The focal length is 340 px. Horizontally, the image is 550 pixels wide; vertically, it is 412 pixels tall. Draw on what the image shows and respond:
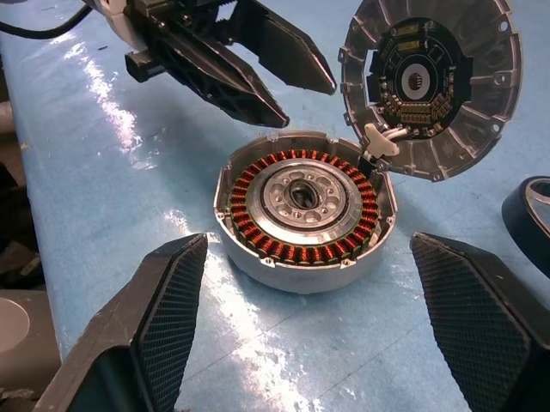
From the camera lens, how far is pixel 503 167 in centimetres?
22.4

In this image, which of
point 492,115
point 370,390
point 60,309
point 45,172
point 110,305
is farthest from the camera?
point 45,172

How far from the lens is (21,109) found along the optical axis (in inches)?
10.98

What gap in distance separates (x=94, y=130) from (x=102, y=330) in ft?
0.770

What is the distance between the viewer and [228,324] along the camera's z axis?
0.544 feet

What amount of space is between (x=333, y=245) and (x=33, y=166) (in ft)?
0.702

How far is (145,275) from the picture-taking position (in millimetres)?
74

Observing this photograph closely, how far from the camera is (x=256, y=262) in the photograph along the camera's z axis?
0.500 ft

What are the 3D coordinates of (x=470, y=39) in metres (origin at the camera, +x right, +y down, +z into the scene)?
(0.073, -0.061, 0.124)

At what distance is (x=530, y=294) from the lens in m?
0.066

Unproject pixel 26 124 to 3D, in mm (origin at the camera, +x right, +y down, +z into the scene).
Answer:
(-191, -65, 266)

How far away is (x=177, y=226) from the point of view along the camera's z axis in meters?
0.202

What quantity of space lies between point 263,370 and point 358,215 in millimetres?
84

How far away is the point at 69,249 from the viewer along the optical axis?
0.640ft

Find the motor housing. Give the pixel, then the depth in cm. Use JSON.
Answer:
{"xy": [302, 210], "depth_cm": 16.8}

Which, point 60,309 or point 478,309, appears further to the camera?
point 60,309

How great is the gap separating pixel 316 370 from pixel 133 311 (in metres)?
0.112

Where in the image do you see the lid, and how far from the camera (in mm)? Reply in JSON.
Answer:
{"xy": [431, 81], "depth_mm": 143}

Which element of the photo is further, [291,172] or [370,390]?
[291,172]
